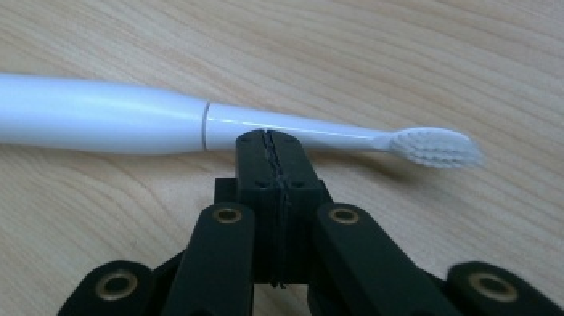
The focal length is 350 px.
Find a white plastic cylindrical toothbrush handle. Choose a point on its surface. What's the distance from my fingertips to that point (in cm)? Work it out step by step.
Where the fingertips would meet: pixel (263, 156), depth ≈ 11.2 cm
White plastic cylindrical toothbrush handle: pixel (60, 113), depth ≈ 11.5 cm
Ahead = object depth - fingertip depth = 11.5 - 11.2 = 0.3 cm
Right of the fingertips ≈ -6.7 cm
Down from the fingertips ≈ -1.4 cm
Distance = √(ahead² + right² + down²) = √(0.3² + (-6.7)² + (-1.4)²) = 6.9 cm
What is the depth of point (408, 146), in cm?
8.8
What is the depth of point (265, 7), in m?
0.146
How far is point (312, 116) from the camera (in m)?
0.126
